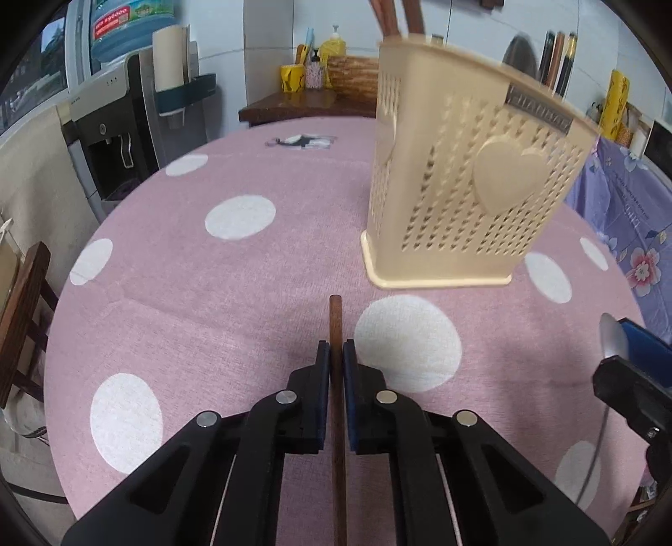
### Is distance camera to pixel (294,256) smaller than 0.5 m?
Yes

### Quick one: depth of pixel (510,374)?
0.139 m

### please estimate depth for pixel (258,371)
0.138 m

